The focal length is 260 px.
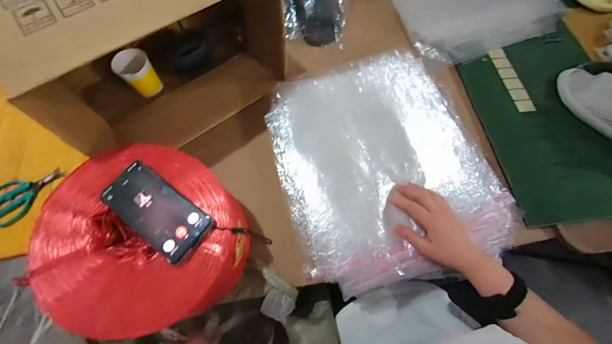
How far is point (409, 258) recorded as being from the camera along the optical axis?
45.5 centimetres

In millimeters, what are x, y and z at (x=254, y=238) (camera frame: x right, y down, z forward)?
(-95, 124, 475)

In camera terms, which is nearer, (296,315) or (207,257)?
(207,257)

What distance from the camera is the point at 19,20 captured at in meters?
0.353

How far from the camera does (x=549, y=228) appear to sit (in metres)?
0.482

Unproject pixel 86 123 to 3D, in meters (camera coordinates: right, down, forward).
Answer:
(-0.393, -0.086, 0.459)

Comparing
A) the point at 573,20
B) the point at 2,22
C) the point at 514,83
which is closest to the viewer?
the point at 2,22

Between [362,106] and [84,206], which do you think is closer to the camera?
[84,206]

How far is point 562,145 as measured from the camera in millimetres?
559

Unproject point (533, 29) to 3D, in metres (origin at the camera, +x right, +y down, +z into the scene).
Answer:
(0.631, -0.395, 0.712)

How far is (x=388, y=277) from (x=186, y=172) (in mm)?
376

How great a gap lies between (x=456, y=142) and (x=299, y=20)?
1.585 ft

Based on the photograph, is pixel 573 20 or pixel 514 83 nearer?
pixel 514 83

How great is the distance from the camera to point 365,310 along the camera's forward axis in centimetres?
54.8

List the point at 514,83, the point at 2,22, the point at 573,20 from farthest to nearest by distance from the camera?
1. the point at 573,20
2. the point at 514,83
3. the point at 2,22

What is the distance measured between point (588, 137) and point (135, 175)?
892mm

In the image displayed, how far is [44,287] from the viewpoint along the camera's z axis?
34.5 cm

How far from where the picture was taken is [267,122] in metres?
0.540

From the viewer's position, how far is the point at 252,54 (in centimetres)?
65.5

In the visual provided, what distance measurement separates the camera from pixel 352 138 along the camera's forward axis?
0.522 meters

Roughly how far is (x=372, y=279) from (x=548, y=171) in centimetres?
50.2

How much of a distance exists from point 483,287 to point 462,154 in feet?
0.800

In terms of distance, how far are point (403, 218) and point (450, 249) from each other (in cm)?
9.0
